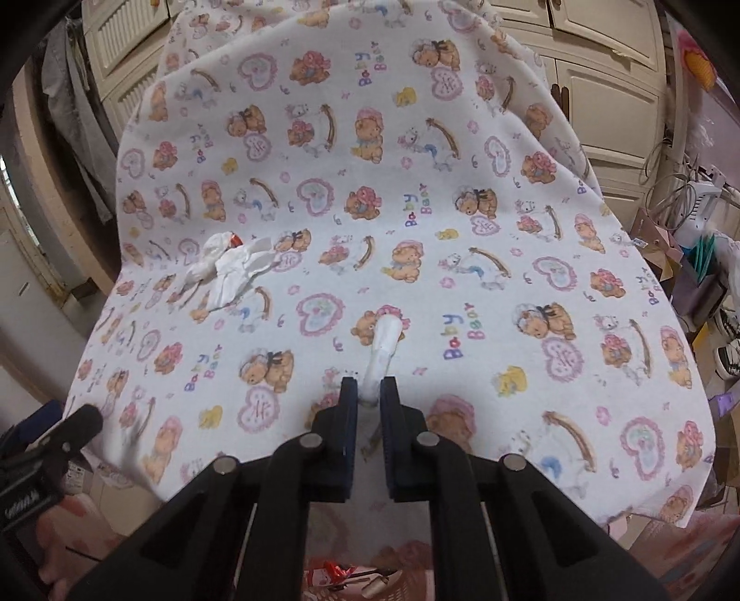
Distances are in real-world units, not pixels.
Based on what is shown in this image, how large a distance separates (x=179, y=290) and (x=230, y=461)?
0.241 metres

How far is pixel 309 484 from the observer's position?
64 millimetres

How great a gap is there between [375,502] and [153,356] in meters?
0.206

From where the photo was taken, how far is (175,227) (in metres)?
0.253

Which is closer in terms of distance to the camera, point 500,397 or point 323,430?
point 323,430

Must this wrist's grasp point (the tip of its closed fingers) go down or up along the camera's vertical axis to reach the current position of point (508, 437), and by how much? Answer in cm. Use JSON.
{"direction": "down", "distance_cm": 2.0}

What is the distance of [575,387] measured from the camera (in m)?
0.112

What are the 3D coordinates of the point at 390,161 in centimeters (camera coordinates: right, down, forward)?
(1.9, -12.3, 20.9)

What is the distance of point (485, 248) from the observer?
0.194m

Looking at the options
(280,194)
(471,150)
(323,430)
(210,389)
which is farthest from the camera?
(280,194)

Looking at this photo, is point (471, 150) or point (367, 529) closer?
point (367, 529)

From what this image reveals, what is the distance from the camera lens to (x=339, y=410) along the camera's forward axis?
0.094 metres

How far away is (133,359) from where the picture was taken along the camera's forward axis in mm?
188

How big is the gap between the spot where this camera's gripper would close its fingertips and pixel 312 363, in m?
0.042

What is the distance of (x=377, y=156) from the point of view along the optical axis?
20.8cm

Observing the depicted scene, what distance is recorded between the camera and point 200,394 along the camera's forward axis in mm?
153

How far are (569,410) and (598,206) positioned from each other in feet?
0.658

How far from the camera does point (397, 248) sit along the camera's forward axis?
0.212 m

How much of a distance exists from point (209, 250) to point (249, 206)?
6.2 centimetres

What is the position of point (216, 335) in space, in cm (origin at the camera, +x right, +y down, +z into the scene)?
(-11.1, 1.7, 18.6)

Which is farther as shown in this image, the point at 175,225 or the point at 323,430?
the point at 175,225

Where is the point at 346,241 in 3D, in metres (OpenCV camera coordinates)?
(-0.018, -0.059, 0.231)

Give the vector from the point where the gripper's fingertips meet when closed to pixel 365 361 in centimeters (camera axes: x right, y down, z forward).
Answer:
(-0.2, -1.0, 2.1)

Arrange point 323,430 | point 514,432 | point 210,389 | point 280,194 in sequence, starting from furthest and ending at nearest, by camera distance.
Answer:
point 280,194 → point 210,389 → point 514,432 → point 323,430

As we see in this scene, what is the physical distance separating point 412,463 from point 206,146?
0.286 m

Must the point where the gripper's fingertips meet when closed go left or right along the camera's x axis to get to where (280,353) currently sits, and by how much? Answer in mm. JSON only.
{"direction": "left", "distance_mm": 54}

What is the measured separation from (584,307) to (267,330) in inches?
8.19
